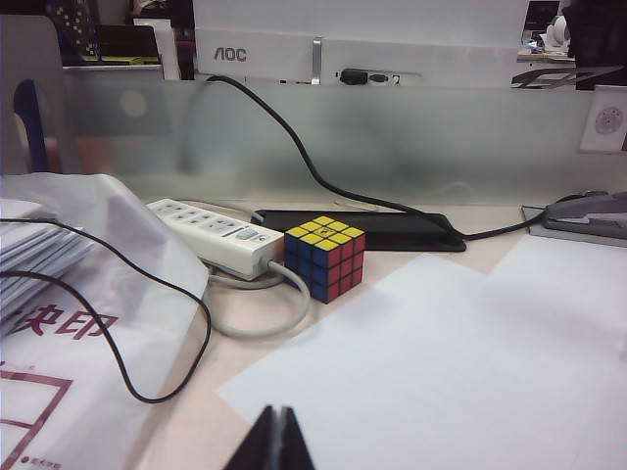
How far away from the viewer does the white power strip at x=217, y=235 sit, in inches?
17.6in.
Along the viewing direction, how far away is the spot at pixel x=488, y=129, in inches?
24.0in.
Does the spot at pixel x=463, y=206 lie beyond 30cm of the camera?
Yes.
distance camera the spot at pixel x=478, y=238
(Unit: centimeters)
55.4cm.
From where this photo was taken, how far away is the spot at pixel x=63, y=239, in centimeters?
37.3cm.
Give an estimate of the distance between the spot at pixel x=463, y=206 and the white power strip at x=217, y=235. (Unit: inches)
14.9in.
